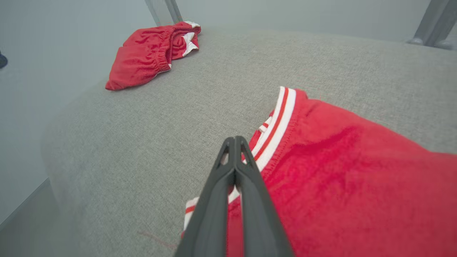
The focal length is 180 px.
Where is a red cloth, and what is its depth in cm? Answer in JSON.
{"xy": [157, 45], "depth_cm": 34.2}
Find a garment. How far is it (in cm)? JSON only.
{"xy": [337, 147], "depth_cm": 13.1}
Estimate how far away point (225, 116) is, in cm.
20.8
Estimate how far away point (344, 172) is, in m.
0.124
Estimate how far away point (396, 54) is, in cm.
21.6
